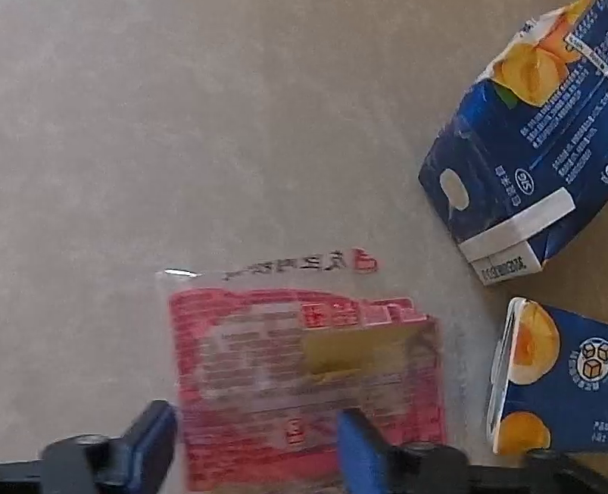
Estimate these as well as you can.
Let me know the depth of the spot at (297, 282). 17cm
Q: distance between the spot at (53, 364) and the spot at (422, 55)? 17cm
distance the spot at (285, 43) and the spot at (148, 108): 6cm
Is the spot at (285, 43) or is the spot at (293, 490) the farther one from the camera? the spot at (285, 43)
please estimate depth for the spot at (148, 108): 19cm
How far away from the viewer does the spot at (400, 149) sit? 20cm
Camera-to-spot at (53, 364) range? 17cm
